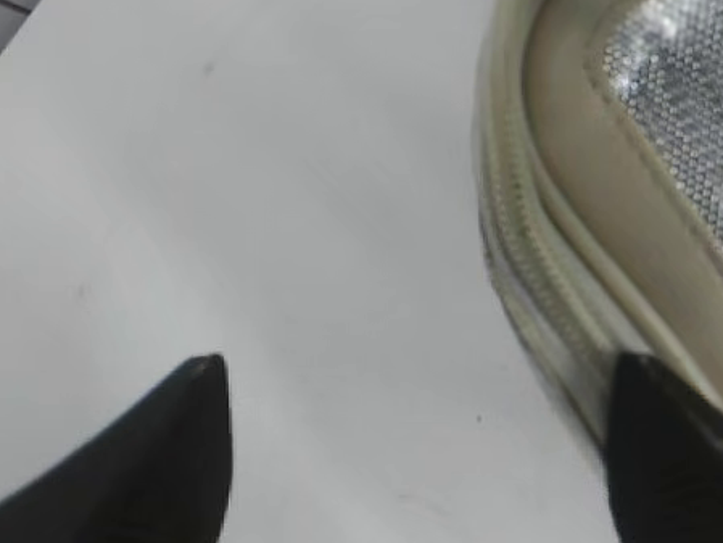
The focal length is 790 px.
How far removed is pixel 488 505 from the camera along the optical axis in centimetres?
27.3

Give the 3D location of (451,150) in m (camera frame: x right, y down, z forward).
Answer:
(0.032, -0.042, 0.274)

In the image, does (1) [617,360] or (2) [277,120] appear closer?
(1) [617,360]

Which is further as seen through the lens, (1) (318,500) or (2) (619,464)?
(1) (318,500)

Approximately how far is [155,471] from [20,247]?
0.896ft

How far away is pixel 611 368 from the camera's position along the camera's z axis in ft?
0.383

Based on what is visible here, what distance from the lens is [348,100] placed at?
286 millimetres

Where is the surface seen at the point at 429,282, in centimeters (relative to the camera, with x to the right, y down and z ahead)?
(2.4, 0.4, 27.8)

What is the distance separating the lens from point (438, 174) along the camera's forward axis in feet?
0.904

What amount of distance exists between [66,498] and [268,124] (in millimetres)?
228

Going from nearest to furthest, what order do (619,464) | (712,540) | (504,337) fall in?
(712,540)
(619,464)
(504,337)

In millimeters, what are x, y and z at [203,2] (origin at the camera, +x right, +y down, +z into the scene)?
(-62, -105, 306)

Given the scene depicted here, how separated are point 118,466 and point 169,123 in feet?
0.791

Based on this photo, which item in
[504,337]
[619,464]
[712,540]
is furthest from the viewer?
[504,337]

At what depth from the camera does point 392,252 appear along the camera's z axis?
0.282 meters

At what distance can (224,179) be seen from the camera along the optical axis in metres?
0.305

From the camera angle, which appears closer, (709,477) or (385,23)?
(709,477)

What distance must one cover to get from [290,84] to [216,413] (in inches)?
7.90

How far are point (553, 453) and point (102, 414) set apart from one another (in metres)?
0.175

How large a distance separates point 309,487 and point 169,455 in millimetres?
206

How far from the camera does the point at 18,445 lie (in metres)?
0.339

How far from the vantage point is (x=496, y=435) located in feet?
0.891

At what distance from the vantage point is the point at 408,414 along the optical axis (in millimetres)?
282
